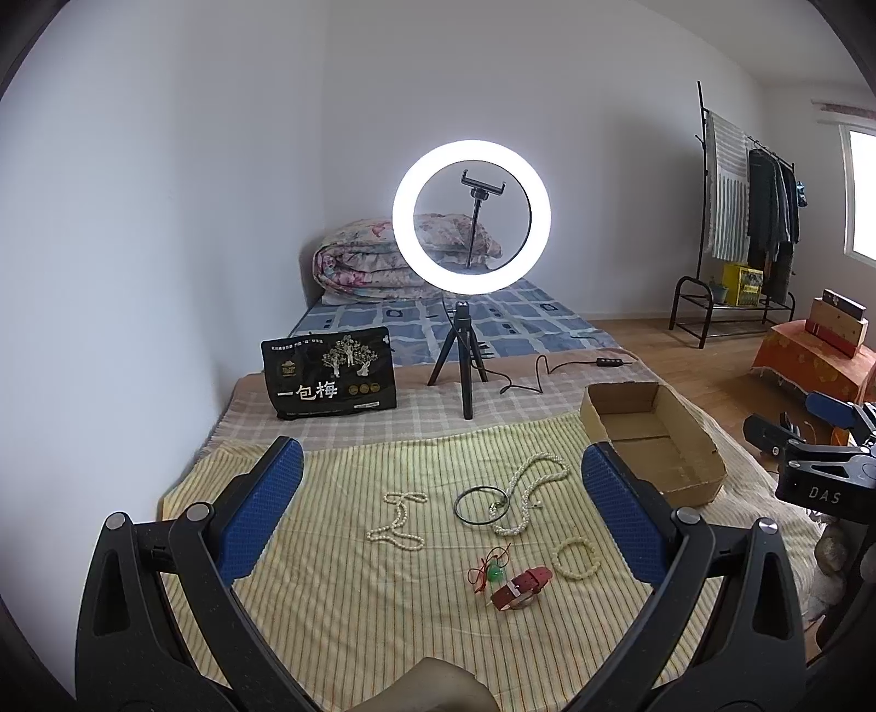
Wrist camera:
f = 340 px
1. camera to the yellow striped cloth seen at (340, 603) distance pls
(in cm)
roughly 26.6 cm
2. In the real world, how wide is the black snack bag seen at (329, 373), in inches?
roughly 5.9 in
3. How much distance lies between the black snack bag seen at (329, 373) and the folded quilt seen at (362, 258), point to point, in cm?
roughly 76.8 cm
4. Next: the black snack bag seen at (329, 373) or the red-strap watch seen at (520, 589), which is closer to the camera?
the red-strap watch
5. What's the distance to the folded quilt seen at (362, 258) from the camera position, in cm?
roughly 123.6 cm
